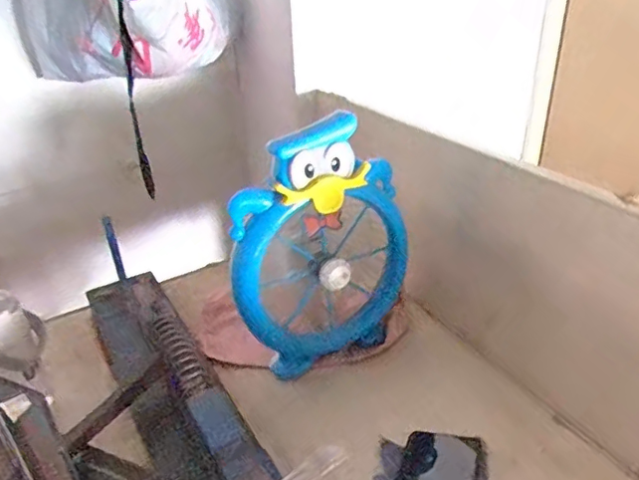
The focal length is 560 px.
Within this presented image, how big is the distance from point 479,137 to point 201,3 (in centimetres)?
96.3

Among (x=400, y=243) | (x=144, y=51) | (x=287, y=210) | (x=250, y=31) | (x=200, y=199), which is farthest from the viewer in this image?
(x=200, y=199)

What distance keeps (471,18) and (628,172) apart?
77.5 cm

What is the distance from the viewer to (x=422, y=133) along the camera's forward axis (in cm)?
71.8

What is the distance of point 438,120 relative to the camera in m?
1.443

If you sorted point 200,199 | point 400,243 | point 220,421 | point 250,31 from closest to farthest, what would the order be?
point 220,421
point 400,243
point 250,31
point 200,199

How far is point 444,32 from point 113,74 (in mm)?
747

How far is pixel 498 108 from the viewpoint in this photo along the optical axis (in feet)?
5.086

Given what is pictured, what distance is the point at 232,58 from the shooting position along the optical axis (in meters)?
1.093

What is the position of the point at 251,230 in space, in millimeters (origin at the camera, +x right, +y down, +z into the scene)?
(-77, -11, 634)

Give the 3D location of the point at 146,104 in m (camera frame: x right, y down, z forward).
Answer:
(-0.313, -0.246, 1.016)

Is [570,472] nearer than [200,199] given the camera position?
Yes

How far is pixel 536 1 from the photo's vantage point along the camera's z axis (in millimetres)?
1434

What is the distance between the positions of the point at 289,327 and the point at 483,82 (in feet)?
3.441

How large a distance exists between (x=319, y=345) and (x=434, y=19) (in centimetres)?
87.1

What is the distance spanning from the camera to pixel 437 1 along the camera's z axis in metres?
1.229

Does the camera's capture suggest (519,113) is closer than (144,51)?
No

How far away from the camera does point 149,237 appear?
144.7 centimetres

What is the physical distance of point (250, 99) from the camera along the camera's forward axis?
49.21 inches

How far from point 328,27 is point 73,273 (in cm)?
98.8

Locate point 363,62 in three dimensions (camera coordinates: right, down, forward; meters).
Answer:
(0.090, -0.362, 1.143)

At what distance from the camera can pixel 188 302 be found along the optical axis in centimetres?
90.7

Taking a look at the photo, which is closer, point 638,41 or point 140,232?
point 140,232
